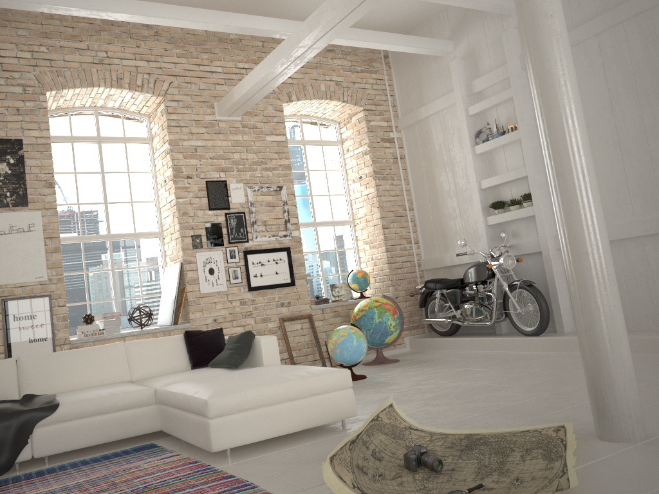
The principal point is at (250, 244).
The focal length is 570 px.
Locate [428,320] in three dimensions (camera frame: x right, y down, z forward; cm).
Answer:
(250, 107, 807)

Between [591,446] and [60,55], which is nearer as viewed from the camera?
[591,446]

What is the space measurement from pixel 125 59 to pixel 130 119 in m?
0.89

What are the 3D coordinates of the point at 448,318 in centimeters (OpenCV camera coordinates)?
(270, 102, 782)

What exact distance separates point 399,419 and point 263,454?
3.00ft

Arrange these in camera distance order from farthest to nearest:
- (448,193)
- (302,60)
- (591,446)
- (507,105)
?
1. (448,193)
2. (507,105)
3. (302,60)
4. (591,446)

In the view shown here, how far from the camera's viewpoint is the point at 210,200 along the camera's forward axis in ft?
24.2

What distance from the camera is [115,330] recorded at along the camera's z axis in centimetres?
688

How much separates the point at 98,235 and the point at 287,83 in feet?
11.2

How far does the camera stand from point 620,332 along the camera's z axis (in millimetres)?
3069

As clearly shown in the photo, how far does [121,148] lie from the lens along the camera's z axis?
7.70 meters

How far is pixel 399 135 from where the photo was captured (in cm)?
901

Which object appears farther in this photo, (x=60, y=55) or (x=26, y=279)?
(x=60, y=55)

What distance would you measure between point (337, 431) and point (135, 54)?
17.5ft

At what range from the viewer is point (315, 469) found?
3261 mm

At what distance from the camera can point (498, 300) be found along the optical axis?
285 inches

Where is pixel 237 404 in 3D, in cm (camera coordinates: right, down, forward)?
(-9, 105, 373)

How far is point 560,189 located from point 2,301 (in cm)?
534

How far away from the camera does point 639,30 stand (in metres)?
5.90

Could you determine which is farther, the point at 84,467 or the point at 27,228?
the point at 27,228

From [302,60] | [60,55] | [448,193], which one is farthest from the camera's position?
[448,193]

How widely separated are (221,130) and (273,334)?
109 inches

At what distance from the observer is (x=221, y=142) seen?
7.60m
